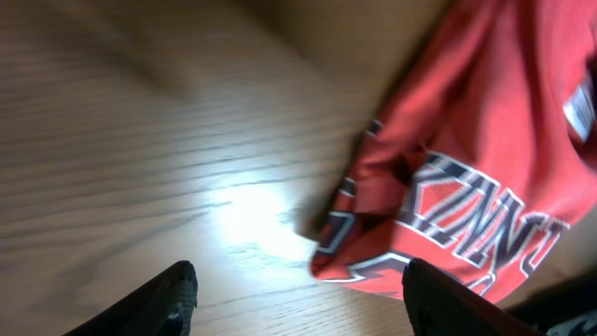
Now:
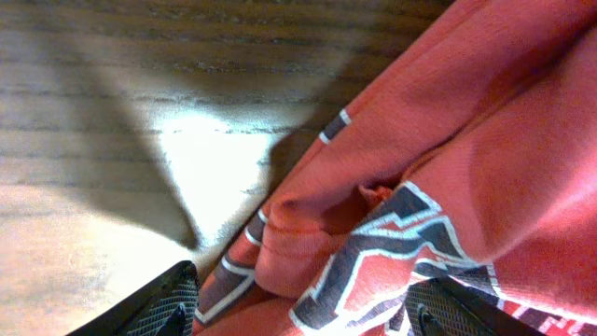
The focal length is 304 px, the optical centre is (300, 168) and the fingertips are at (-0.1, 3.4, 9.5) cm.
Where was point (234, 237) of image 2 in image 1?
[332, 197]
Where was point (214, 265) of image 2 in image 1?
[324, 217]
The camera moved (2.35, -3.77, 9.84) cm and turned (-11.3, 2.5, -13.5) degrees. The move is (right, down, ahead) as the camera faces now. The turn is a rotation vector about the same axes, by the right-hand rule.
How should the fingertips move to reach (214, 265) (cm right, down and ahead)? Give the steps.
In image 1: (324, 217)
Lens distortion: small
With the camera's turn undone = (324, 217) rotated by (11.3, -2.5, 13.5) degrees = (306, 160)
Shift in y = 160 − 265 = -105 px
Pixels from centre = 160 − 168 = -8 px
Depth = (focal length × move down − pixels from centre × move ahead) ÷ shift = (304 × (-3.77) − (-8) × 9.84) ÷ (-105) = (-1146.08 − (-78.72)) ÷ (-105) = -1067.36 ÷ (-105) = 10.2 cm
Right of the camera = (x − centre x) × depth ÷ focal length = (214 − 300) × 10.2 ÷ 304 = -2.9 cm
Down from the camera = (y − centre y) × depth ÷ focal length = (265 − 168) × 10.2 ÷ 304 = 3.3 cm
From the fingertips = (right, down, depth) − fingertips = (-2.9, 3.3, 10.2) − (-0.1, 3.4, 9.5) = (-2.8, -0.1, 0.7) cm
Would closing now pinch that exact spot? maybe
